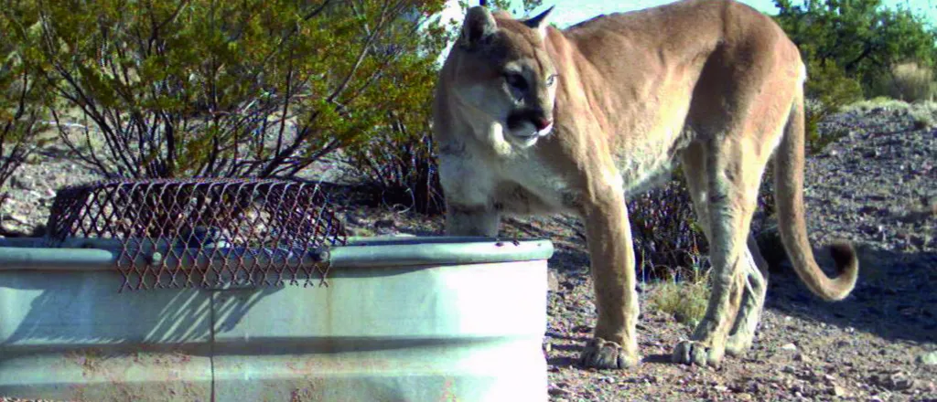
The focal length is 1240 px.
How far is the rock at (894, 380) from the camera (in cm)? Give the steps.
Edge pixels: (868, 381), (914, 380)
Actual size ≈ 21.3 cm
Apparent size = √((914 − 868)² + (381 − 380)²) = 46 px
Depth = focal length × actual size ÷ apparent size = 1240 × 21.3 ÷ 46 = 574.2 cm
